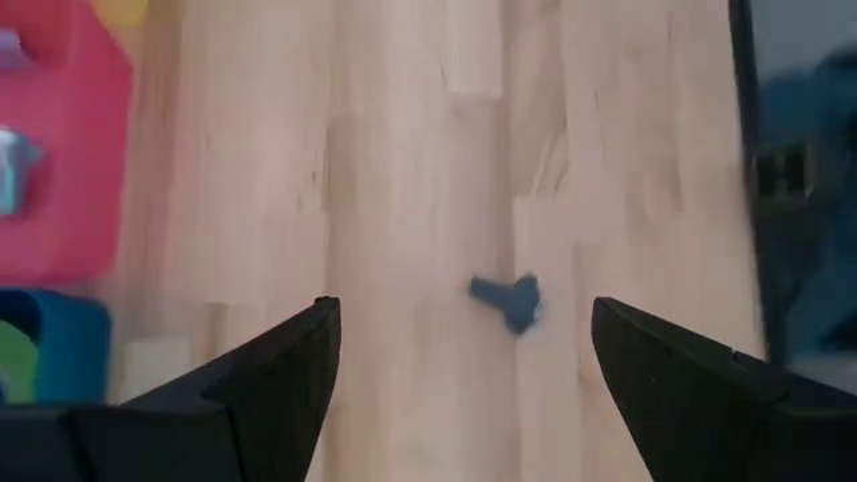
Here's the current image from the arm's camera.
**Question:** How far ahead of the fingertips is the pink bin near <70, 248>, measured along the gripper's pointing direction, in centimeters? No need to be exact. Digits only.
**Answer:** 18

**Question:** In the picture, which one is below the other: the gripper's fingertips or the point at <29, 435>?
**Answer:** the point at <29, 435>

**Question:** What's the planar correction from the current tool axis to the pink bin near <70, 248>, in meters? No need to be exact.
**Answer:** 0.26 left, then 0.05 down

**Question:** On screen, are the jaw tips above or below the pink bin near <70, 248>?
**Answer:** below

